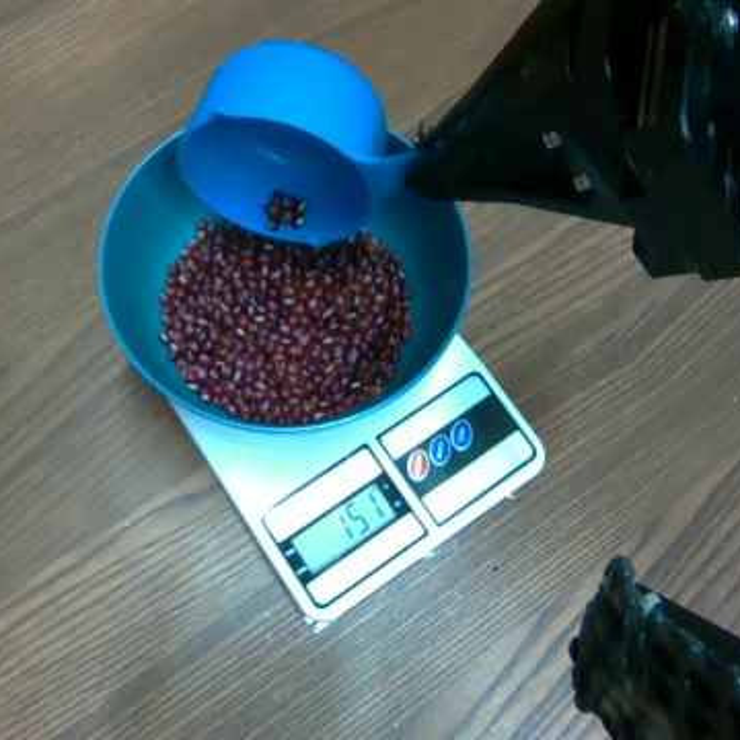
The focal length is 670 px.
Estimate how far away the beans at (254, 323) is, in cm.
34.4
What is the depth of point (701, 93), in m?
0.153
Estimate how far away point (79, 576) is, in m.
0.351
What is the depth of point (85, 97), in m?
0.467
